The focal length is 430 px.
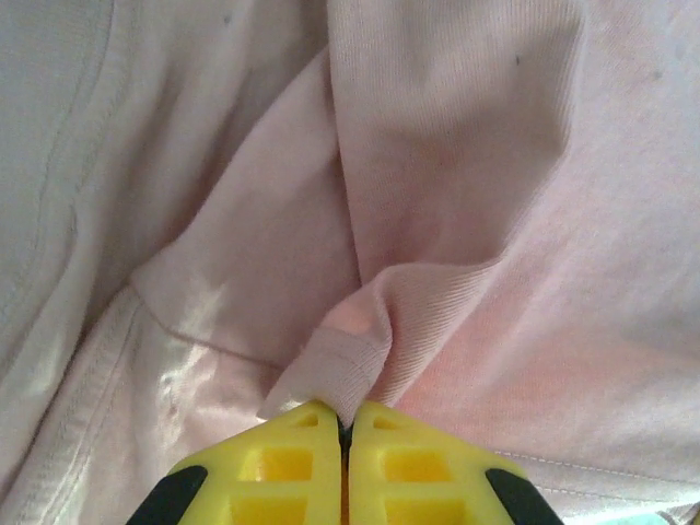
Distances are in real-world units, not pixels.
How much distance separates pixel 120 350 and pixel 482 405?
0.116 m

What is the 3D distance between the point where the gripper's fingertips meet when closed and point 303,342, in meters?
0.043

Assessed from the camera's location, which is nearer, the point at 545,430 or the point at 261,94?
the point at 261,94

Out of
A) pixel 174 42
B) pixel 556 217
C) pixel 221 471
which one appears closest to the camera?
pixel 221 471

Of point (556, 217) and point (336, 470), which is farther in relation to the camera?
point (556, 217)

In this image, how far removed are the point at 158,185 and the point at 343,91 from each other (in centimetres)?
5.4

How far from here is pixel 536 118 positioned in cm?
12.3

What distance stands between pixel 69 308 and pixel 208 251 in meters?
0.037

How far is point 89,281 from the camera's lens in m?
0.109

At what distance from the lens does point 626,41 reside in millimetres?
138

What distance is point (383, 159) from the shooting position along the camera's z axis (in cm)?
12.1

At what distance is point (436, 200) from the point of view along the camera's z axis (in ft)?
0.410

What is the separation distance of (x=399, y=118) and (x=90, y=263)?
8.9 cm

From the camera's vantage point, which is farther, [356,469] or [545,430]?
[545,430]

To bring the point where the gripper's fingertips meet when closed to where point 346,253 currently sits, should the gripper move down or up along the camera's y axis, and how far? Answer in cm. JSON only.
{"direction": "up", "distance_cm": 3.8}

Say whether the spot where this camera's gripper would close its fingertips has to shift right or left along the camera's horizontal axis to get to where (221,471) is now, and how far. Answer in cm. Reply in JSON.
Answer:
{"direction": "left", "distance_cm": 1.9}

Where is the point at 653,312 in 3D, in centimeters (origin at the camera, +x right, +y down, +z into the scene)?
(11.9, 1.8, 16.2)

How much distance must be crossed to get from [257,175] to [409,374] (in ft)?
0.214

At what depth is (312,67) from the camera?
0.367ft

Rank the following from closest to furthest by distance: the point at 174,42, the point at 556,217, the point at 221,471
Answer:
the point at 221,471, the point at 174,42, the point at 556,217

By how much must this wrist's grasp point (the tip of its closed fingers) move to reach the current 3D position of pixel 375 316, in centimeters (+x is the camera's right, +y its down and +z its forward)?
(0.7, -2.2, 1.0)

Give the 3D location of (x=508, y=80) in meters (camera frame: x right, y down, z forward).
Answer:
(0.047, -0.053, 0.122)

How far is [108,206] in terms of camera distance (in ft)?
0.348

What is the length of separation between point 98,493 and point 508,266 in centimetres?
14.1

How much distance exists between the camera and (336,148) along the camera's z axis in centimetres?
12.1

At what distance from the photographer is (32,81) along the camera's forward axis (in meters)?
0.094

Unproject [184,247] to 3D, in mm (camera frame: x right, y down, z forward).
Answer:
(-41, -5, 112)
